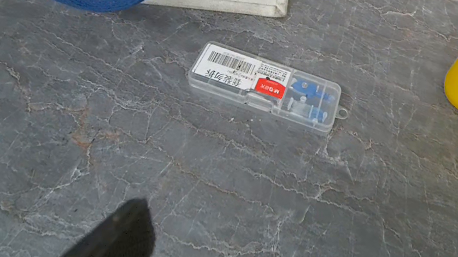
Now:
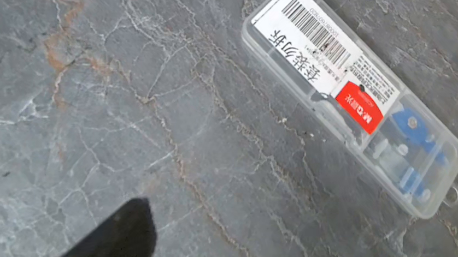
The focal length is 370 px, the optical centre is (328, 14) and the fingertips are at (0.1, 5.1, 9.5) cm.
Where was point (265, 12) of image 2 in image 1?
[198, 63]
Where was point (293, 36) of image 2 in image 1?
[219, 68]
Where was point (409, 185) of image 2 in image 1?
[314, 115]
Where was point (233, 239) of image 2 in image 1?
[225, 190]
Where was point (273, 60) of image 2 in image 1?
[212, 85]
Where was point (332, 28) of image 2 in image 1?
[240, 57]
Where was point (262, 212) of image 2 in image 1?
[237, 169]
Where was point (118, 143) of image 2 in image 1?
[137, 169]
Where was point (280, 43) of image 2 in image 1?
[212, 75]
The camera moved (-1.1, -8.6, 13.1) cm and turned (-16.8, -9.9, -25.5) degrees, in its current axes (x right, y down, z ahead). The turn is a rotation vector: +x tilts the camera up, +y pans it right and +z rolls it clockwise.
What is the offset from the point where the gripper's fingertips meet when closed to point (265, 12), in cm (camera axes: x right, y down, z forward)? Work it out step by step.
In image 1: (198, 63)
Lens distortion: small
Corrected for the turn = (198, 63) rotated by (16.8, 9.9, 25.5) degrees = (278, -89)
Shift in y = -89 − 12 = -101 px
Pixels from centre = -89 − 14 = -103 px
Depth = (focal length × move down − pixels from centre × move ahead) ÷ shift = (370 × (-8.6) − (-103) × 13.1) ÷ (-101) = (-3182 − (-1349.3)) ÷ (-101) = -1832.7 ÷ (-101) = 18.1 cm
Right of the camera = (x − centre x) × depth ÷ focal length = (265 − 328) × 18.1 ÷ 370 = -3.1 cm
Down from the camera = (y − centre y) × depth ÷ focal length = (12 − 14) × 18.1 ÷ 370 = -0.1 cm
Offset = (right, down, depth) − fingertips = (-3.1, -0.1, 18.1) − (0.1, 5.1, 9.5) = (-3.2, -5.2, 8.6) cm
Would closing now pinch that exact spot? no
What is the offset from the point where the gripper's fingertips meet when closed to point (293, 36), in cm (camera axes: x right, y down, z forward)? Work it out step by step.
In image 1: (219, 68)
Lens distortion: small
Corrected for the turn = (219, 68) rotated by (16.8, 9.9, 25.5) degrees = (294, -75)
Shift in y = -75 − 36 = -111 px
Pixels from centre = -75 − 14 = -89 px
Depth = (focal length × move down − pixels from centre × move ahead) ÷ shift = (370 × (-8.6) − (-89) × 13.1) ÷ (-111) = (-3182 − (-1165.9)) ÷ (-111) = -2016.1 ÷ (-111) = 18.2 cm
Right of the camera = (x − centre x) × depth ÷ focal length = (293 − 328) × 18.2 ÷ 370 = -1.7 cm
Down from the camera = (y − centre y) × depth ÷ focal length = (36 − 14) × 18.2 ÷ 370 = 1.1 cm
Offset = (right, down, depth) − fingertips = (-1.7, 1.1, 18.2) − (0.1, 5.1, 9.5) = (-1.8, -4.0, 8.7) cm
Would closing now pinch that exact spot? no
